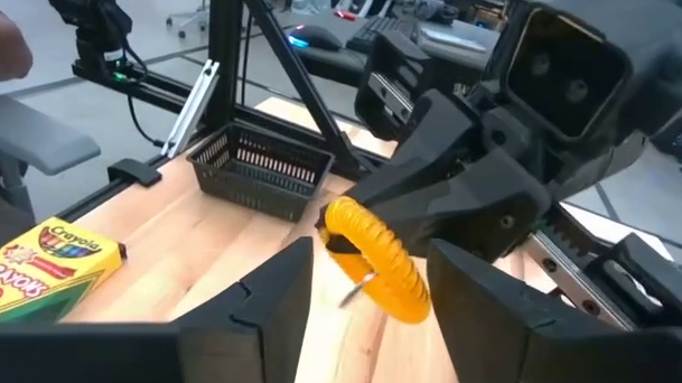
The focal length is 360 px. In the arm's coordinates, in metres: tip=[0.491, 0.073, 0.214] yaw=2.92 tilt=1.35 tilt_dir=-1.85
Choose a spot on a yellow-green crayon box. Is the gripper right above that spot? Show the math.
Yellow-green crayon box: pixel (56, 263)
Spot straight below the gripper: (371, 270)
Gap right in the picture ≈ -0.210 m
Gap up in the picture ≈ 0.135 m
Picture right, in the arm's axes = (cos(yaw), sin(yaw)) = (cos(2.92), sin(2.92)) = (-0.976, 0.220)
Picture up, in the arm's axes = (-sin(yaw), cos(yaw)) = (-0.220, -0.976)
Move = gap right × picture right + gap up × picture up = -0.210 × (-0.976, 0.220) + 0.135 × (-0.220, -0.976) = (0.175, -0.178) m
Target = tip + move = (0.491, 0.073) + (0.175, -0.178) = (0.666, -0.105) m
Length of the move = √(0.175² + (-0.178)²) = 0.250 m
Lined up (within 0.02 m)? 0.250 ≥ 0.02, so no
